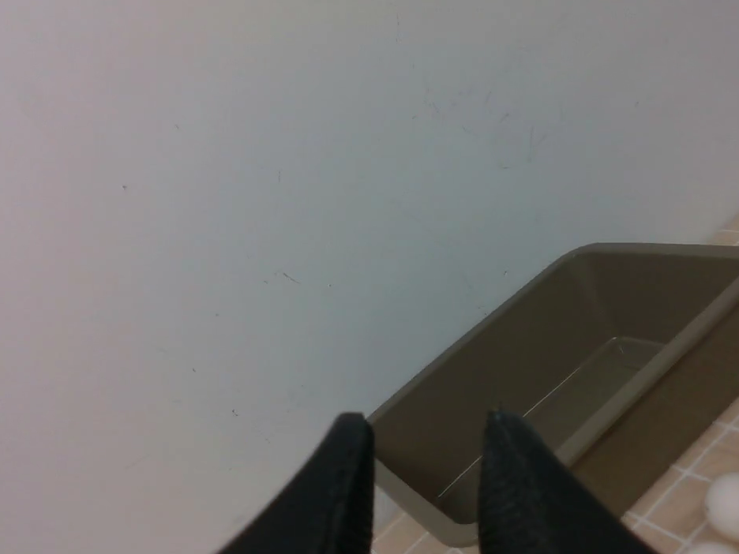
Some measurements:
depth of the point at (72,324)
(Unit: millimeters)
552

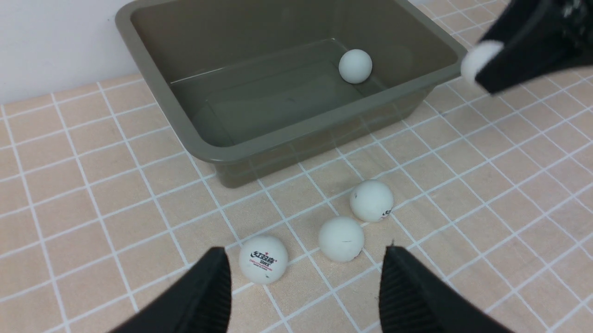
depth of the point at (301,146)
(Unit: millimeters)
381

